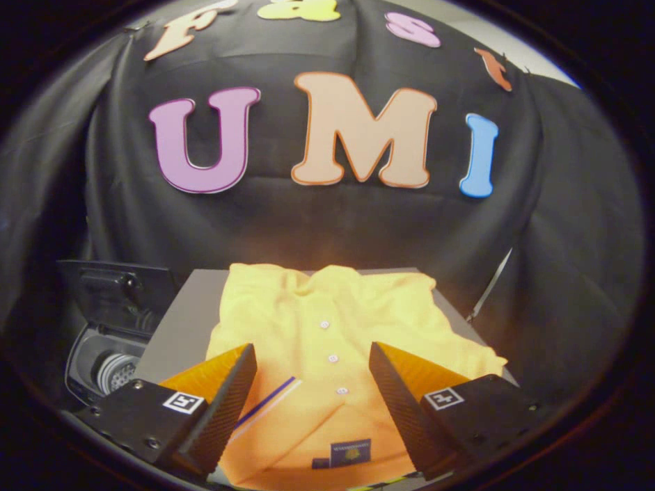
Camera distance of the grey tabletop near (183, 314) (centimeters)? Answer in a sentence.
The depth of the grey tabletop near (183, 314) is 21.6 cm.

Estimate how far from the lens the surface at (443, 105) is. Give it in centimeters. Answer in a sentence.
In camera coordinates, the surface at (443, 105) has a depth of 42.5 cm.

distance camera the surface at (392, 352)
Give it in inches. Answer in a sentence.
From where the picture was taken, the surface at (392, 352) is about 5.0 in away.

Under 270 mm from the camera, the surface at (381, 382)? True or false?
True

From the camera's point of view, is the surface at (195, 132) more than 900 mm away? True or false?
False

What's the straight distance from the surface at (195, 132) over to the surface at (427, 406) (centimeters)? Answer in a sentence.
The actual distance between the surface at (195, 132) and the surface at (427, 406) is close to 61.1 cm.

